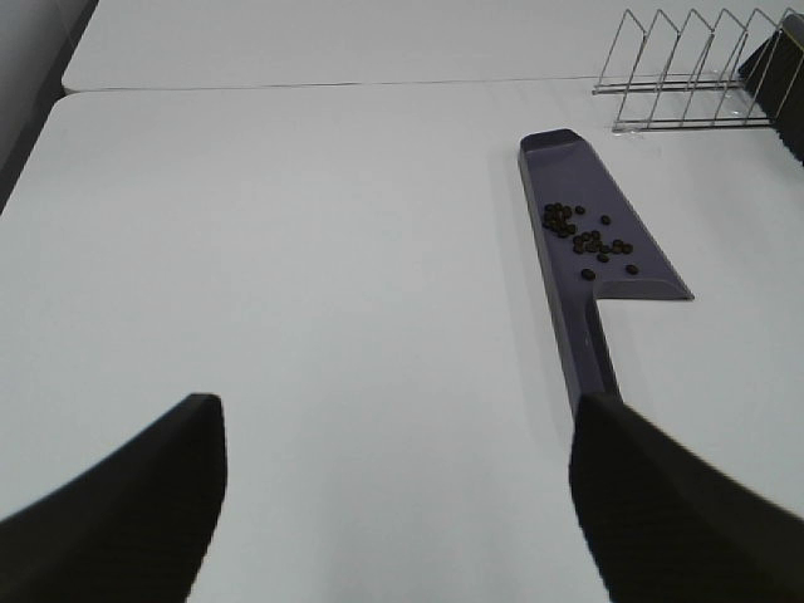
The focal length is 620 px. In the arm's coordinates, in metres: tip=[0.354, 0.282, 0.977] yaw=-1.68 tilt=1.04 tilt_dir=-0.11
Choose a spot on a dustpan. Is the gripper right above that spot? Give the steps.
Dustpan: at (591, 269)
Going straight down, the gripper lands: below the image
Error right in the image ≈ 0.162 m
Error up in the image ≈ 0.262 m
Image right, in the arm's axes = (cos(yaw), sin(yaw)) = (cos(-1.68), sin(-1.68)) = (-0.109, -0.994)
Image up, in the arm's axes = (-sin(yaw), cos(yaw)) = (0.994, -0.109)
Move = error right · image right + error up · image up = 0.162 · (-0.109, -0.994) + 0.262 · (0.994, -0.109) = (0.243, -0.190) m
New position = tip + move = (0.354, 0.282) + (0.243, -0.190) = (0.597, 0.092) m
Length of the move = √(0.243² + (-0.190)²) = 0.308 m
Lined up (within 0.02 m)? 0.308 ≥ 0.02, so no
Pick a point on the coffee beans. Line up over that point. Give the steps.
Coffee beans: at (587, 239)
Going straight down, the gripper lands: below the image
Error right in the image ≈ 0.166 m
Error up in the image ≈ 0.295 m
Image right, in the arm's axes = (cos(yaw), sin(yaw)) = (cos(-1.68), sin(-1.68)) = (-0.109, -0.994)
Image up, in the arm's axes = (-sin(yaw), cos(yaw)) = (0.994, -0.109)
Move = error right · image right + error up · image up = 0.166 · (-0.109, -0.994) + 0.295 · (0.994, -0.109) = (0.275, -0.197) m
New position = tip + move = (0.354, 0.282) + (0.275, -0.197) = (0.629, 0.085) m
Length of the move = √(0.275² + (-0.197)²) = 0.338 m
Lined up before the move (within 0.02 m)? 0.338 ≥ 0.02, so no
